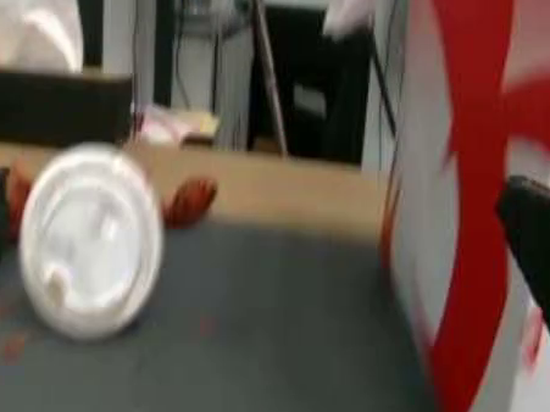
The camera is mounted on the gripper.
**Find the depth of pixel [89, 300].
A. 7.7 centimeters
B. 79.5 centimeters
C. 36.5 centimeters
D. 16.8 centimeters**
C. 36.5 centimeters

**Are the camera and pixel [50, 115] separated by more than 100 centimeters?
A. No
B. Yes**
A. No

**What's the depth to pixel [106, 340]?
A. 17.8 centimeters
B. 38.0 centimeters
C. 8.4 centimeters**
B. 38.0 centimeters

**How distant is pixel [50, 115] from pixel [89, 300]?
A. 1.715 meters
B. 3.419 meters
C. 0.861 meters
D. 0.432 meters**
D. 0.432 meters

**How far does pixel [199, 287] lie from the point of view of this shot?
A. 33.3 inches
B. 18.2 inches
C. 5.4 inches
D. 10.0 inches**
B. 18.2 inches

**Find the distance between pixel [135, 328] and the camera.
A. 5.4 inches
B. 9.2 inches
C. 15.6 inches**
C. 15.6 inches

